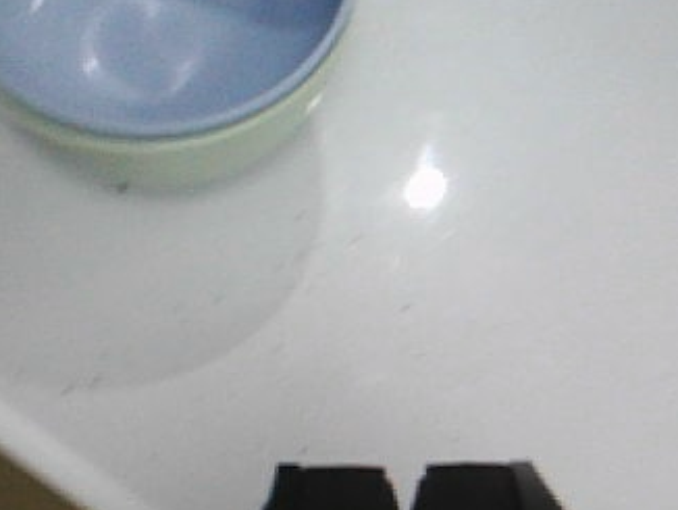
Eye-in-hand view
Q1. How far from the camera would you say pixel column 23, row 57 is?
A1. 36.6 centimetres

Q2. How far from the camera would you say pixel column 375, row 32 is?
A2. 41.8 centimetres

Q3. How far from the camera would you say pixel column 352, row 411 is?
A3. 34.0 centimetres

Q4. How far from the camera would you say pixel column 412, row 406 is?
A4. 34.1 centimetres

Q5. How far from the camera would you say pixel column 335, row 240 is?
A5. 37.1 centimetres

Q6. How far from the camera would you say pixel column 313, row 304 is?
A6. 35.8 centimetres

Q7. Measure how far pixel column 313, row 304 and pixel column 352, row 411 are from each other.
A7. 4.1 centimetres

